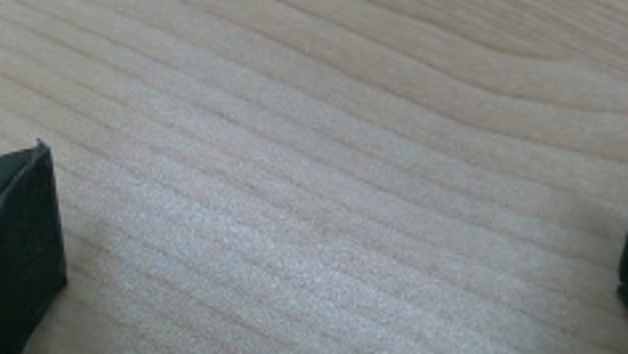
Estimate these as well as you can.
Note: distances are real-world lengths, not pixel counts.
Let me check the distance from the spot at pixel (498, 240) to the spot at pixel (310, 256). Roughly is fine.
around 3 cm
Please report the distance between the lens and the spot at pixel (184, 331). Roughly is fine.
around 10 cm
For this image, determine the depth of the spot at pixel (323, 163). Roughly is fine.
around 11 cm
Estimate the true distance between the spot at pixel (184, 331) and the spot at pixel (469, 342). Roughly is fine.
around 5 cm
What is the depth value of the spot at pixel (238, 275)? Roughly is fine.
around 10 cm
depth from camera for the spot at pixel (469, 342)
Roughly is fine.
around 10 cm
